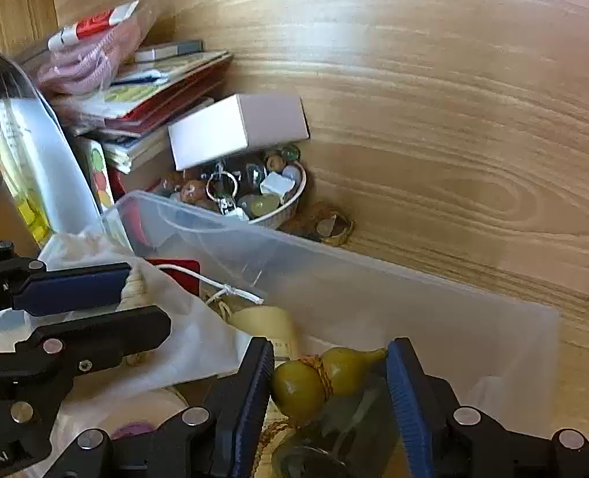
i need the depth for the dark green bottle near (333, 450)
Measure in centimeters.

11 centimeters.

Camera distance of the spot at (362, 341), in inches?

8 inches.

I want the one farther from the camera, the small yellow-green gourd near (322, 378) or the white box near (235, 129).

The white box.

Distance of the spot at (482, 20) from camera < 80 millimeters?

No.

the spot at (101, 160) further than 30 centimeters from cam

No.

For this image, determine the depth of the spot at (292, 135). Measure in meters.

0.25 meters.

